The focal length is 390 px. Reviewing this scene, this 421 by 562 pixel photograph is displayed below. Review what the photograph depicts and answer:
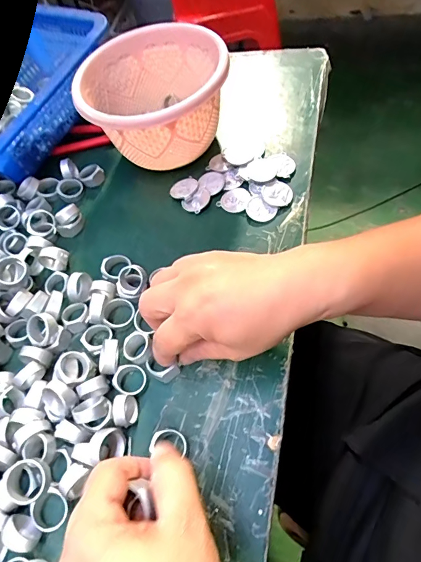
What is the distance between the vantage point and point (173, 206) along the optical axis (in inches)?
15.36

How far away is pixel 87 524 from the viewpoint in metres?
0.183

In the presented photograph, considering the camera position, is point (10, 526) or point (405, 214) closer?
point (10, 526)

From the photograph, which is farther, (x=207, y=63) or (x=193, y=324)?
(x=207, y=63)

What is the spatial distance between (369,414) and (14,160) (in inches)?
17.65

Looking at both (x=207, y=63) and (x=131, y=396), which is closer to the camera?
(x=131, y=396)

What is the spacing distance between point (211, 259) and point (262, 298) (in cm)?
5.0

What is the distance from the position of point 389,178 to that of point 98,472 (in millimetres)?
1375

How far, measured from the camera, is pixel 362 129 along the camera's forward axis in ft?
4.643

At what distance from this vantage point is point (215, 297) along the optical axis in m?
0.239

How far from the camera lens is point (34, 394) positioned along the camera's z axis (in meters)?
0.293

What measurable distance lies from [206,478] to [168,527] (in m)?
0.082

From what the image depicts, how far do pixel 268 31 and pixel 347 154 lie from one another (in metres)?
0.497

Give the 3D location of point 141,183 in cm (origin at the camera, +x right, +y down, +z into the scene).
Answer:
(-7.3, -10.2, 40.7)

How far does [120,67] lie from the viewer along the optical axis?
0.408m

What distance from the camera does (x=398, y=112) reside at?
4.959 feet

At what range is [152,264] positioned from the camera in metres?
0.360

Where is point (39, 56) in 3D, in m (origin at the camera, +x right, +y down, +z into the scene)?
(-0.214, -0.281, 0.488)

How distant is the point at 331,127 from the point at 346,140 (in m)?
0.069

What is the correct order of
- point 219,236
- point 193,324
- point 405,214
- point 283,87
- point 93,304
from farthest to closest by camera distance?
point 405,214, point 283,87, point 219,236, point 93,304, point 193,324

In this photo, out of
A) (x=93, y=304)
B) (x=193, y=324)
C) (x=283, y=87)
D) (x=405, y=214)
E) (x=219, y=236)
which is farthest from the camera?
(x=405, y=214)

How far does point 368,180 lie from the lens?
1.340m

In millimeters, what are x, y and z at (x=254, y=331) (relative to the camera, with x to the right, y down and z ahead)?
(27, 31, 240)
